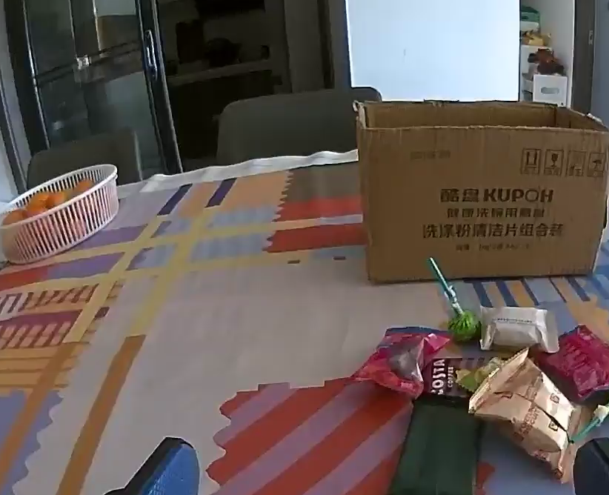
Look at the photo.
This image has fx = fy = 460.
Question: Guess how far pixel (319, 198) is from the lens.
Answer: It's roughly 67.3 cm from the lens.

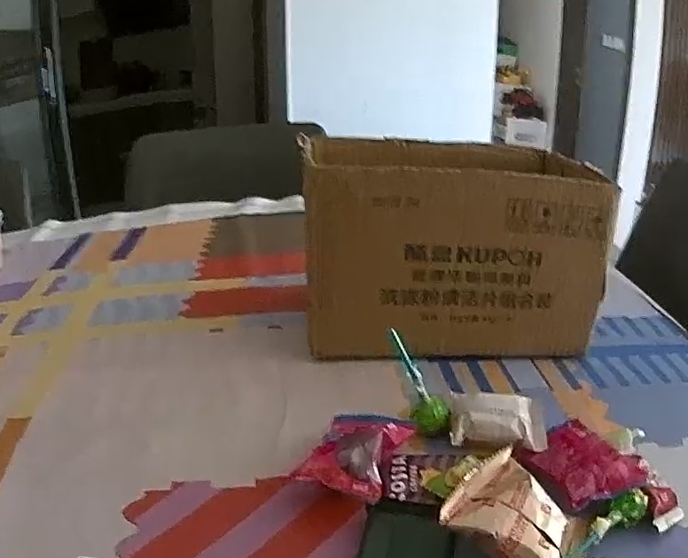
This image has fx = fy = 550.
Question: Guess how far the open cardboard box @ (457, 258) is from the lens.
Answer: It's roughly 39.0 cm from the lens.

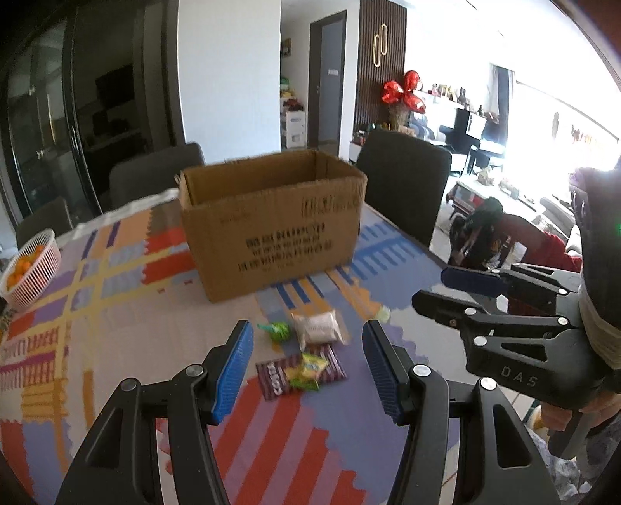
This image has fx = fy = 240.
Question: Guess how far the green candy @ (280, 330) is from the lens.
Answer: It's roughly 27.1 cm from the lens.

